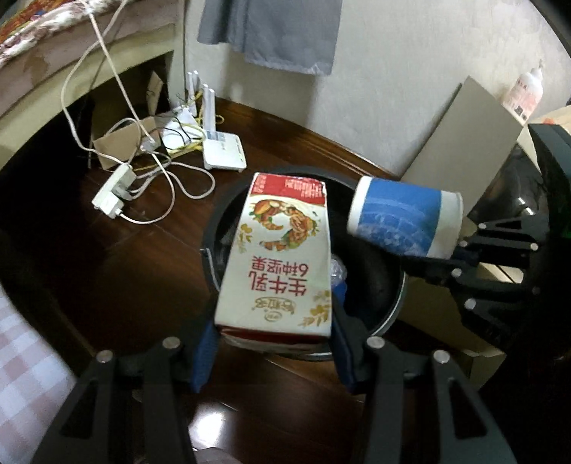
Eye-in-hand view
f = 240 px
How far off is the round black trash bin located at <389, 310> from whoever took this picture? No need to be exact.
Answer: The camera is 23 centimeters from the round black trash bin located at <389, 310>.
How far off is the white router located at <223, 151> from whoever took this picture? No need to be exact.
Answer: The camera is 58 centimeters from the white router located at <223, 151>.
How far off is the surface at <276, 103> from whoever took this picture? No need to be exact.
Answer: The camera is 62 centimeters from the surface at <276, 103>.
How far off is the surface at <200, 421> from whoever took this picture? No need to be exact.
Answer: The camera is 30 centimeters from the surface at <200, 421>.
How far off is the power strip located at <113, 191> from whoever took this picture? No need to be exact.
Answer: The camera is 45 centimeters from the power strip located at <113, 191>.
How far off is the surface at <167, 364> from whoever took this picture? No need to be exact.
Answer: The camera is 6 centimeters from the surface at <167, 364>.
